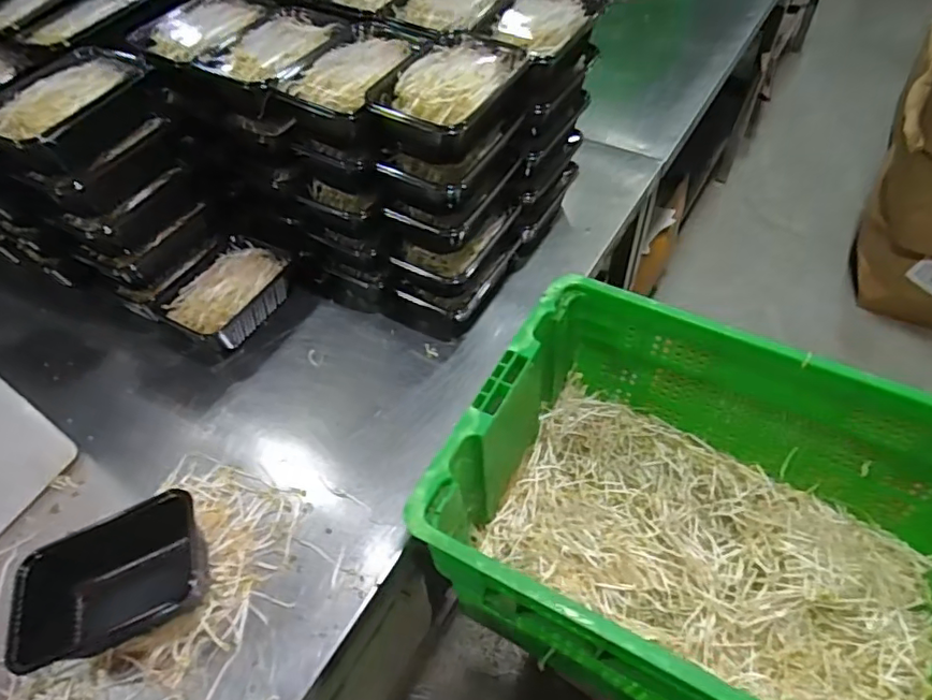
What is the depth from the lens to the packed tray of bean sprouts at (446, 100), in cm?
68.0
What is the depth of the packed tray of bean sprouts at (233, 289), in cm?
86.9
